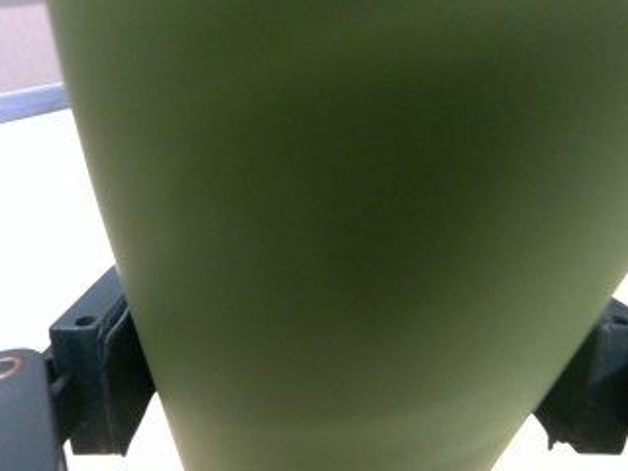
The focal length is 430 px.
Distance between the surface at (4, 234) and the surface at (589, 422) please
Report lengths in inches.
~11.2in

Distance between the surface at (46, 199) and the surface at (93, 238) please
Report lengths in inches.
~2.4in

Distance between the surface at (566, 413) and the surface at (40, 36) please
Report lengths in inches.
~65.3in

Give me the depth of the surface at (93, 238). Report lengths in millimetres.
~243mm

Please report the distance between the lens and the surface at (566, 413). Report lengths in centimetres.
~7.6cm

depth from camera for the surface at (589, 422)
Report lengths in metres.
~0.073m

